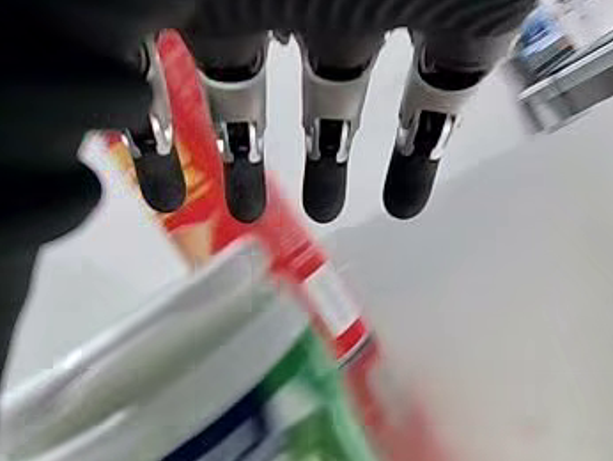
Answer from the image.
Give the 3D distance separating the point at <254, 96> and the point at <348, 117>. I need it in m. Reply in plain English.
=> roughly 0.027 m
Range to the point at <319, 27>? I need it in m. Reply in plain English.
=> It's 0.084 m away.
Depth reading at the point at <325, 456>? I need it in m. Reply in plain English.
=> About 0.118 m.
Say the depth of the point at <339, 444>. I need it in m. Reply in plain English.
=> Around 0.120 m.
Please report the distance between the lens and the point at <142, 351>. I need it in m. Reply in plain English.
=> Close to 0.111 m.
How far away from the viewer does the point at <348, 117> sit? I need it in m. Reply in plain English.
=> It's 0.154 m away.
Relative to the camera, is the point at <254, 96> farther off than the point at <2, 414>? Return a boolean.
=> true
